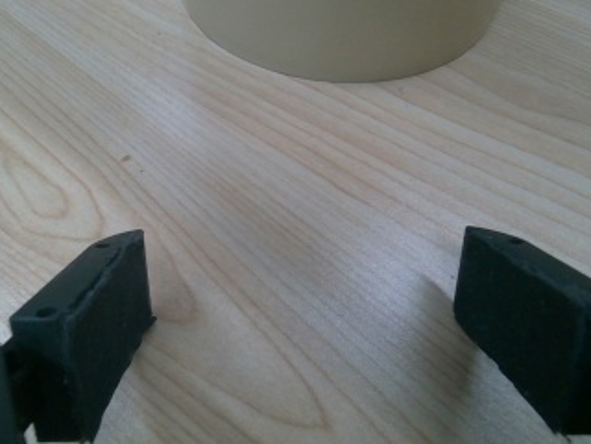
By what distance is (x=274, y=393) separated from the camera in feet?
0.30

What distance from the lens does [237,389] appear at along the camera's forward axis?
0.09 metres

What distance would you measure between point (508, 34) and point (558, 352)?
0.14 meters

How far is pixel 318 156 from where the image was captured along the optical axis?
0.13 m

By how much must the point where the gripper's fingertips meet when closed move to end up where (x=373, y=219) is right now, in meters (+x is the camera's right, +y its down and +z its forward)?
(0.021, -0.007, 0.005)

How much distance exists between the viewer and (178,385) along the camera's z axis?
0.301 feet

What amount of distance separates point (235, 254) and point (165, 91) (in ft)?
0.22

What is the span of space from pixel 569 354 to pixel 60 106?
152 millimetres

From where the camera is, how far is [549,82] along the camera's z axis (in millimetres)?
149

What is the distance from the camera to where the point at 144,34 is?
0.15 metres

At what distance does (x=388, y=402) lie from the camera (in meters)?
0.09

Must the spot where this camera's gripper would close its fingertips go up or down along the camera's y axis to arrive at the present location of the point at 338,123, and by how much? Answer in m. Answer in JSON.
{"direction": "up", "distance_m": 0.039}

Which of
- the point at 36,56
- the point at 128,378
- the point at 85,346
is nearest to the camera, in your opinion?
the point at 85,346

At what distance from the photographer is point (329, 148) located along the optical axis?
0.423 ft

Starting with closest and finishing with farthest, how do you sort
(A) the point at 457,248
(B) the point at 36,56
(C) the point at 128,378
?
1. (C) the point at 128,378
2. (A) the point at 457,248
3. (B) the point at 36,56

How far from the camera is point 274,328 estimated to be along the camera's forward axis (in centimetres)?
10.0

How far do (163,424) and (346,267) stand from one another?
0.06 m

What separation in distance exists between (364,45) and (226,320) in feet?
0.32

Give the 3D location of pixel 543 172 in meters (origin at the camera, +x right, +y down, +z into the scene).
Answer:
(0.077, -0.015, 0.129)

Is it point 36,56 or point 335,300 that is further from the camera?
point 36,56

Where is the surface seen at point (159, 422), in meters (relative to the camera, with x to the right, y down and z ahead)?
(-0.030, 0.045, 0.088)

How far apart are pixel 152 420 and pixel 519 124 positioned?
141mm

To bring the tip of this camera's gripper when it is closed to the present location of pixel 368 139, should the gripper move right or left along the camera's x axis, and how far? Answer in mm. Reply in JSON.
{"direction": "right", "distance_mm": 22}

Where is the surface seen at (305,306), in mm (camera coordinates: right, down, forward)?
(2, 22, 103)

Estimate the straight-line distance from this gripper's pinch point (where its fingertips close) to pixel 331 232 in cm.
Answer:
1.0

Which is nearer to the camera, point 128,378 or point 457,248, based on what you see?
point 128,378

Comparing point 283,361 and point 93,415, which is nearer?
point 93,415
